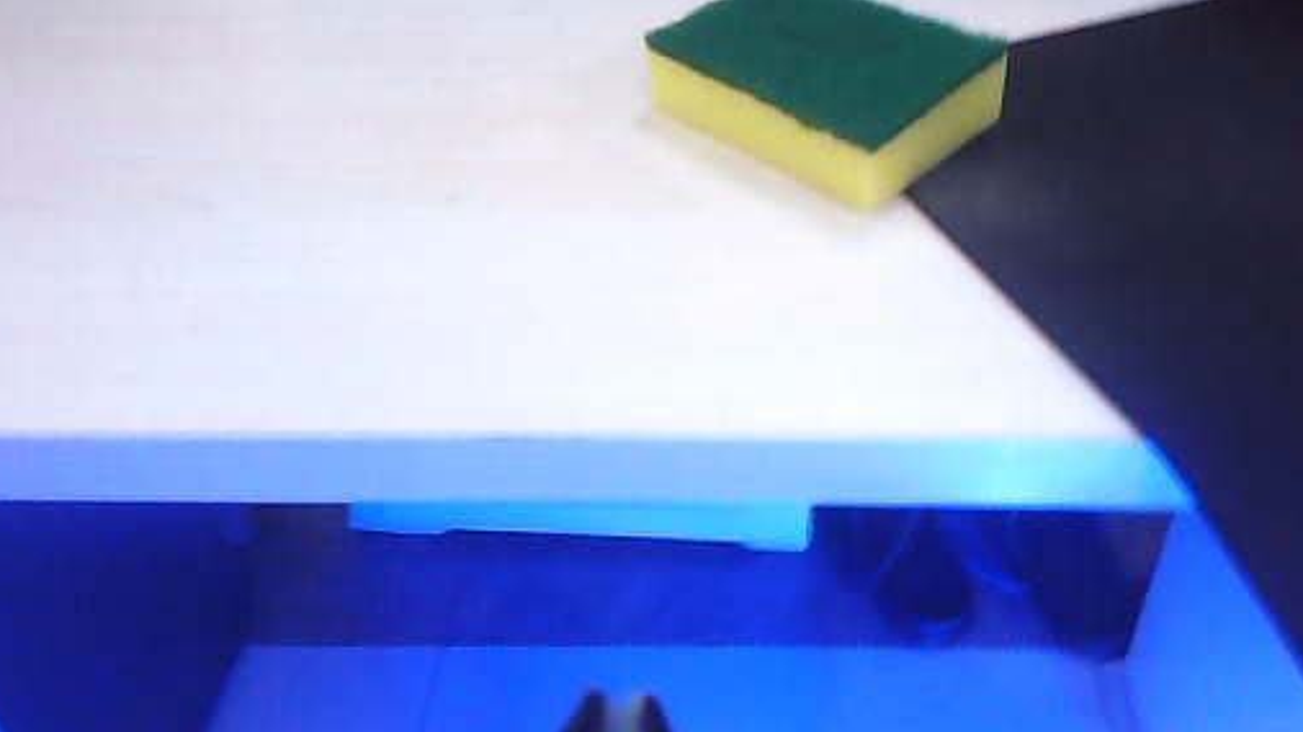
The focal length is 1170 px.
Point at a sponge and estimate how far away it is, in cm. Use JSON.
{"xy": [830, 86], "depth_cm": 36.8}
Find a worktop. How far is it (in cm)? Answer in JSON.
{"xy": [279, 217], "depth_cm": 36.3}
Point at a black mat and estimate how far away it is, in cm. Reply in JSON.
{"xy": [1281, 295], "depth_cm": 32.2}
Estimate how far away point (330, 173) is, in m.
0.382
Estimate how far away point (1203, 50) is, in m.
0.435
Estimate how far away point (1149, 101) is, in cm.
40.6
